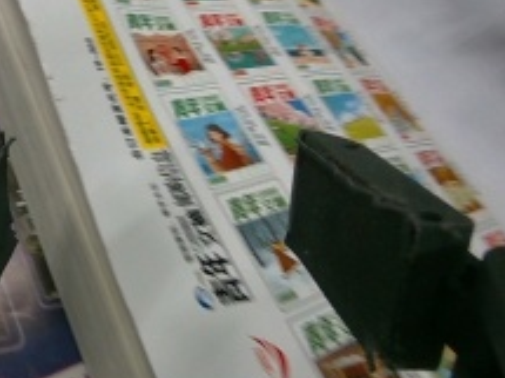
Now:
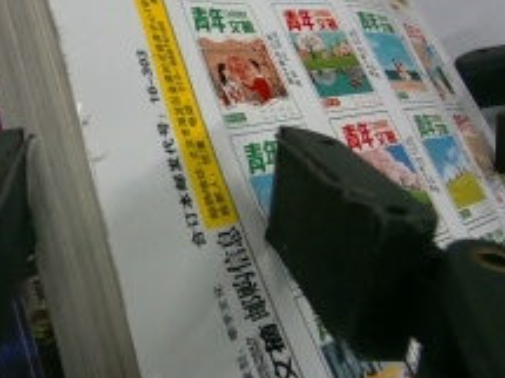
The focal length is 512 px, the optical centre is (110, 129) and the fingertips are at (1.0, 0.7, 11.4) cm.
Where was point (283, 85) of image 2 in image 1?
[199, 63]
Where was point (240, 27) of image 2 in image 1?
[164, 26]
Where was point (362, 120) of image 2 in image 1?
[266, 84]
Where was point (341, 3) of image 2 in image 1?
[247, 7]
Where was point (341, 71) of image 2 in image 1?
[247, 52]
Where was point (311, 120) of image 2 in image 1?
[224, 85]
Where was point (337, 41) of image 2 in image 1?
[243, 33]
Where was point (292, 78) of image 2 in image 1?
[207, 58]
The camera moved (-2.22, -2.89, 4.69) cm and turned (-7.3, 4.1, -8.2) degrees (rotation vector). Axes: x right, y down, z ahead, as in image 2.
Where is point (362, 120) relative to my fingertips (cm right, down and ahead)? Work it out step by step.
In image 1: (266, 84)
Lens distortion: small
With the camera's turn undone = (266, 84) rotated by (7.3, -4.1, 8.2) degrees = (238, 39)
Parallax in x = 238 - 362 = -124 px
Pixels from centre = 238 - 110 = 128 px
Depth = (focal length · move right - pixels from centre · move ahead) / parallax = (512 · (-2.22) - 128 · 4.69) / (-124) = (-1136.64 - 600.32) / (-124) = -1736.96 / (-124) = 14.0 cm
Right of the camera = (x - centre x) · depth / focal length = (362 - 110) · 14.0 / 512 = 6.9 cm
Down from the camera = (y - centre y) · depth / focal length = (120 - 129) · 14.0 / 512 = -0.2 cm
From the fingertips = (right, down, depth) - fingertips = (6.9, -0.2, 14.0) - (1.0, 0.7, 11.4) = (5.9, -0.9, 2.6) cm
If I closed now, would that point be between the fingertips? no
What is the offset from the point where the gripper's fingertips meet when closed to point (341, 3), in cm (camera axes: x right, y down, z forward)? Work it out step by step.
In image 1: (247, 7)
Lens distortion: small
With the camera's turn undone = (247, 7) rotated by (7.3, -4.1, 8.2) degrees = (234, -42)
Parallax in x = 234 - 341 = -107 px
Pixels from centre = 234 - 110 = 124 px
Depth = (focal length · move right - pixels from centre · move ahead) / parallax = (512 · (-2.22) - 124 · 4.69) / (-107) = (-1136.64 - 581.56) / (-107) = -1718.2 / (-107) = 16.1 cm
Right of the camera = (x - centre x) · depth / focal length = (341 - 110) · 16.1 / 512 = 7.3 cm
Down from the camera = (y - centre y) · depth / focal length = (3 - 129) · 16.1 / 512 = -4.0 cm
From the fingertips = (right, down, depth) - fingertips = (7.3, -4.0, 16.1) - (1.0, 0.7, 11.4) = (6.3, -4.7, 4.7) cm
If I closed now, would that point be between the fingertips? no
